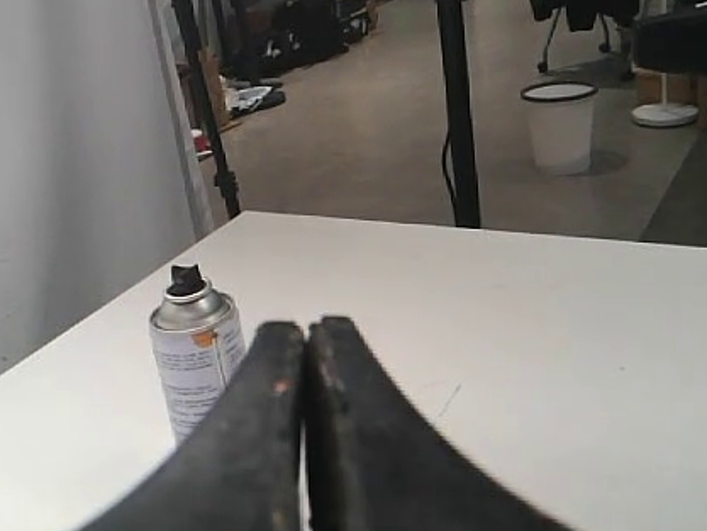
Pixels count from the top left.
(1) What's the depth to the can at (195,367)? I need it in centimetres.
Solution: 53.6 centimetres.
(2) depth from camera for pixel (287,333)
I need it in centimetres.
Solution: 11.1 centimetres.
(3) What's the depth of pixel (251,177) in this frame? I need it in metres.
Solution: 3.778 metres.
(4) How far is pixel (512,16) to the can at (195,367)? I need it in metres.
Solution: 5.629 metres.
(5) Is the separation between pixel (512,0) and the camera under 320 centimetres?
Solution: No.
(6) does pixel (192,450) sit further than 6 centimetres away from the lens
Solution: Yes.
